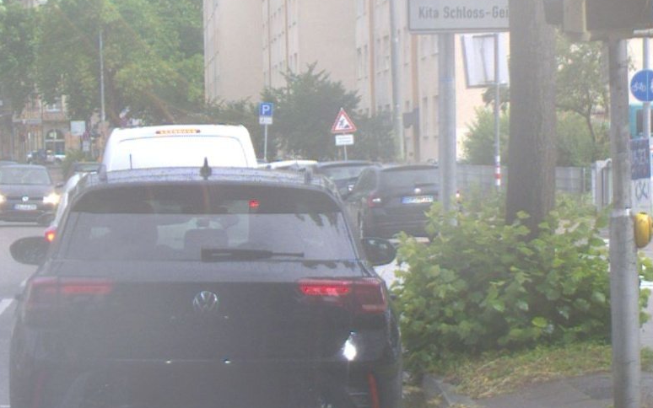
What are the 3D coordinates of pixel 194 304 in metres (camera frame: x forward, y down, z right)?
(12.35, 0.43, -0.56)

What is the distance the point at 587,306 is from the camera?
20.4m

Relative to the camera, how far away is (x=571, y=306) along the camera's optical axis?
66.7 feet

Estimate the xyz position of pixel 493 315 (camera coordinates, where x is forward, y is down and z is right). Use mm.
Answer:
(20377, 781, 1168)

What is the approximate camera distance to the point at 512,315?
2011cm

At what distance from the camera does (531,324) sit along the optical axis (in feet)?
66.2

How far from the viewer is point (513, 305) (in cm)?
2005

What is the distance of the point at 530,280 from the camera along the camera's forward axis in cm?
2050

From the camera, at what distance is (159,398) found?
11.9 meters

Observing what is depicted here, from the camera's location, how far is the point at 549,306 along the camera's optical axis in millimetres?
20249

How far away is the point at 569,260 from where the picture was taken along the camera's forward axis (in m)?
20.4
